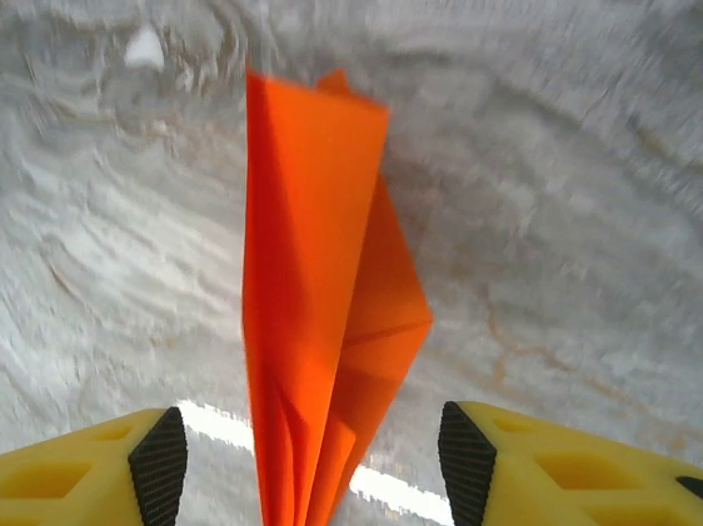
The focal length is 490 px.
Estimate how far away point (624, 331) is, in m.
0.15
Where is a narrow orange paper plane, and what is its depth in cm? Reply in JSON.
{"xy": [337, 311], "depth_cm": 16.0}
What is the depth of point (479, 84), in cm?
16.5
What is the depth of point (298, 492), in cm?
17.0
